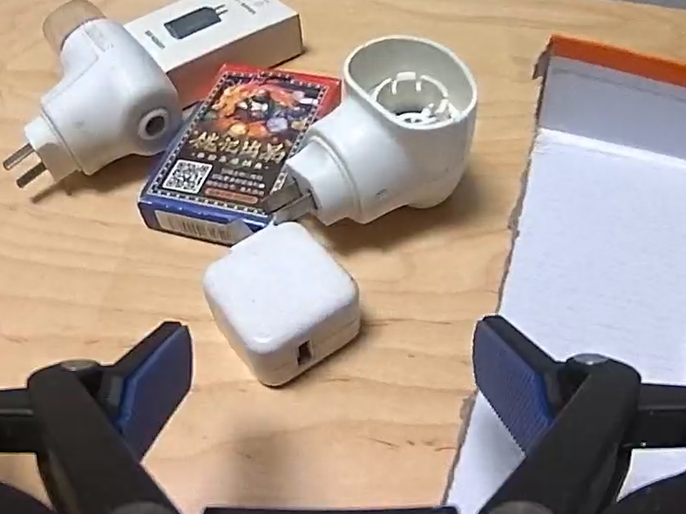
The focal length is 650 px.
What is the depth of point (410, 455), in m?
0.19
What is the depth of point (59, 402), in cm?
8.0
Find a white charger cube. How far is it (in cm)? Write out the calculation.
Location: (281, 301)
Endpoints: (244, 240), (323, 359)
Size in the image = √((323 - 244)² + (359 - 240)²) = 143 px
Real size ≈ 4.7 cm
Distance from the camera = focal length · real size / size in the image = 650 · 4.7 / 143 = 21.4 cm
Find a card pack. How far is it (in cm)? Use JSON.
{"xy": [240, 162], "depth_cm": 25.3}
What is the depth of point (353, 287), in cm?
20.1
